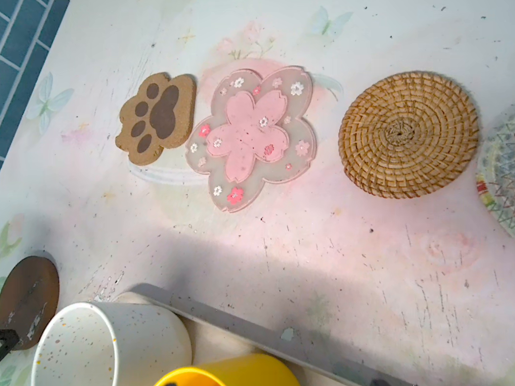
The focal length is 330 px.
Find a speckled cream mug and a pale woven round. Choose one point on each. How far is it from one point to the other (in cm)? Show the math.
Speckled cream mug: at (87, 361), depth: about 28.1 cm
Pale woven round: at (410, 129), depth: about 27.9 cm
Difference in the image plane: about 33.1 cm
Depth difference = 28.1 - 27.9 = 0.2 cm
Total distance = sqrt(difference in the image plane^2 + depth difference^2) = sqrt(33.1^2 + 0.2^2) = 33.1 cm
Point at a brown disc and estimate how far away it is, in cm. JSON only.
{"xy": [29, 298], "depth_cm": 41.7}
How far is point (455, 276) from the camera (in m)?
0.238
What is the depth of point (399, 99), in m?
0.289
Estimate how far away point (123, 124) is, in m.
0.444
